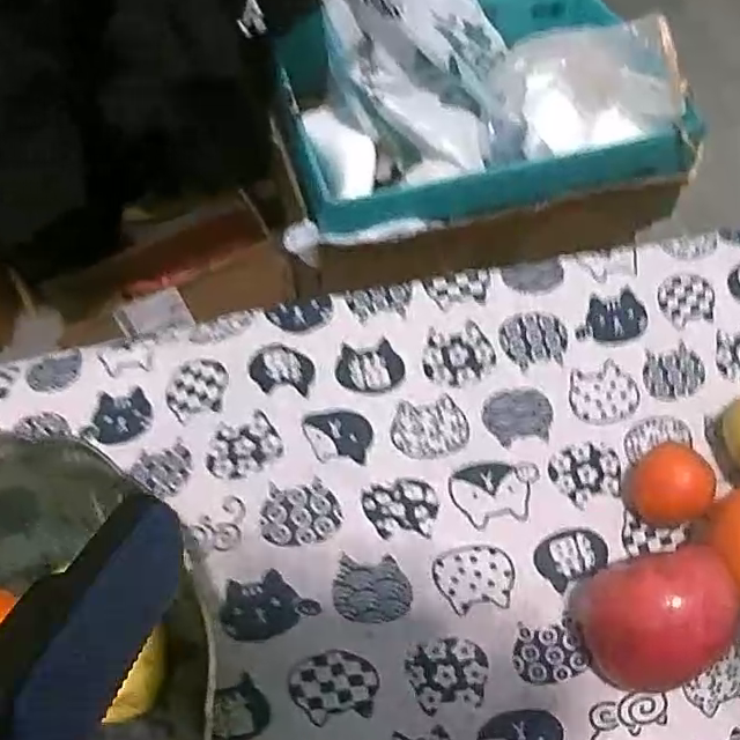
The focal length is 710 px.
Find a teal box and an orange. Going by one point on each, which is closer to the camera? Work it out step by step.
Teal box: pixel (518, 12), depth: about 73.5 cm
Orange: pixel (672, 481), depth: about 33.2 cm
Depths: 33.2 < 73.5
Closer to the camera: orange
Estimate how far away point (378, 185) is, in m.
0.592
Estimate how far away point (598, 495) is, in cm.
36.5
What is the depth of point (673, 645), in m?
0.255
